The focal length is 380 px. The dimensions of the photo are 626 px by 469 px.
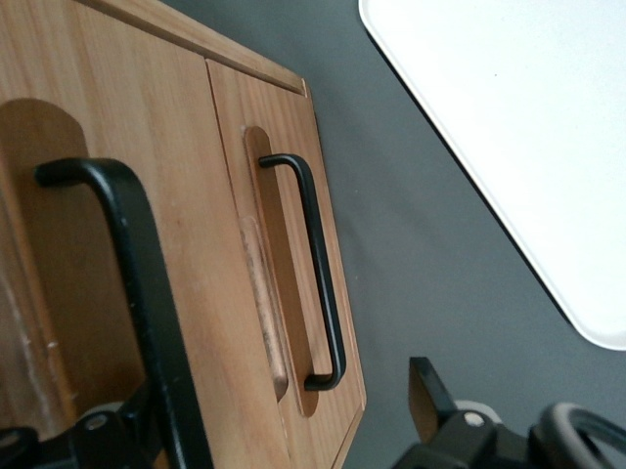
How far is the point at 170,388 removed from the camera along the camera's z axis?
0.371 ft

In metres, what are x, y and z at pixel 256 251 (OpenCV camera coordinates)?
(-0.038, 0.011, 0.238)

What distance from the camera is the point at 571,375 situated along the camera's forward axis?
331 millimetres

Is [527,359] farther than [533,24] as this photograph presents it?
Yes

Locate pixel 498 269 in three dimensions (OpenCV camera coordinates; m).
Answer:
(0.162, 0.031, 0.336)

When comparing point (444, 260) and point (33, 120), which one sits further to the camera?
point (444, 260)

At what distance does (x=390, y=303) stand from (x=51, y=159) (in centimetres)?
31.9

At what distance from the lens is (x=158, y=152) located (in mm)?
170

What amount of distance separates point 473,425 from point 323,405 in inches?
9.14

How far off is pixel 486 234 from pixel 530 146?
0.269 ft

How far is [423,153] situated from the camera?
341 millimetres

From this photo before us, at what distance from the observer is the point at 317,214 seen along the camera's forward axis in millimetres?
255

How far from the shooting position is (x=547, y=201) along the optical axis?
0.310 metres

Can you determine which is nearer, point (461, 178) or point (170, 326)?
point (170, 326)

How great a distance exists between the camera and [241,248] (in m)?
0.222

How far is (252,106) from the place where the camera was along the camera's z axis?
0.259 metres

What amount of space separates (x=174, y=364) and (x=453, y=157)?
11.52 inches

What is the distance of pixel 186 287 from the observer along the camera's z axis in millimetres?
175

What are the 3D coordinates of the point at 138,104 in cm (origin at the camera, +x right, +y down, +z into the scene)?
(-7.8, -5.7, 16.2)

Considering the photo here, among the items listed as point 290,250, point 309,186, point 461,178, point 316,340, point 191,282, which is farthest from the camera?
point 461,178

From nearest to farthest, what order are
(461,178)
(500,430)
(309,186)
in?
(500,430), (309,186), (461,178)

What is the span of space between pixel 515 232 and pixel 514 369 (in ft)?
0.431
